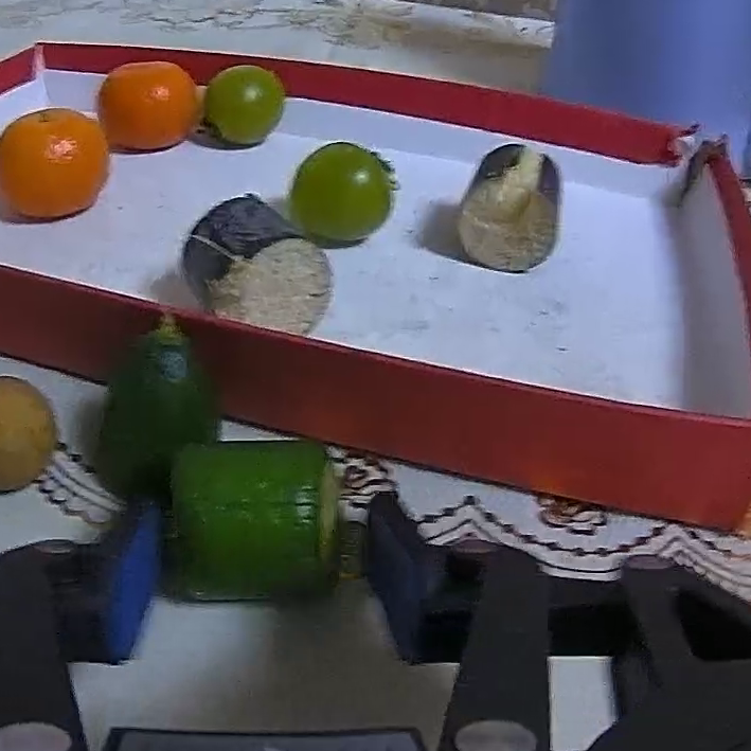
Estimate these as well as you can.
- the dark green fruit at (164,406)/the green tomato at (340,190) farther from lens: the green tomato
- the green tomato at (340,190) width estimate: 1.3 inches
